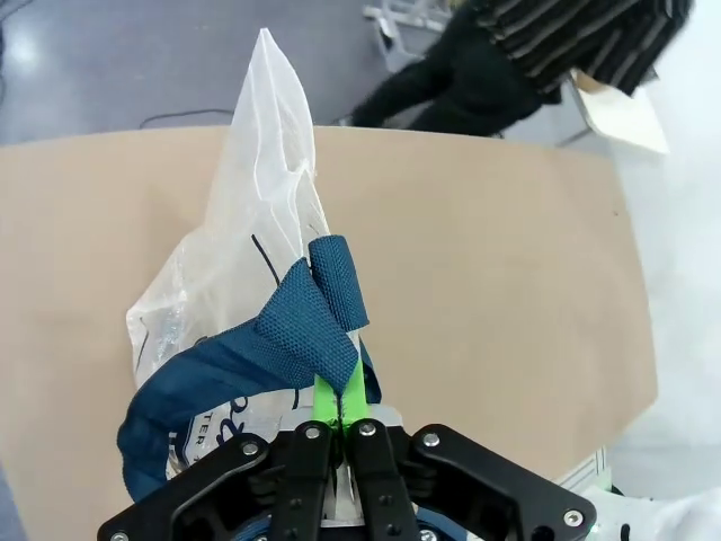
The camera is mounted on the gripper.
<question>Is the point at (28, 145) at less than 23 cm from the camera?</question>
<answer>no</answer>
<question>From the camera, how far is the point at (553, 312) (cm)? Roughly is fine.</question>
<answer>~63 cm</answer>
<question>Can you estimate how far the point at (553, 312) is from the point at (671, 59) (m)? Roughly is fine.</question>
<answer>~1.14 m</answer>
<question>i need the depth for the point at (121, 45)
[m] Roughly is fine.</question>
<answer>~1.29 m</answer>
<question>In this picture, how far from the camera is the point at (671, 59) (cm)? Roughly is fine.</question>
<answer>~94 cm</answer>
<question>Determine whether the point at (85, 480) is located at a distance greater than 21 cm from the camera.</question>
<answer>yes</answer>
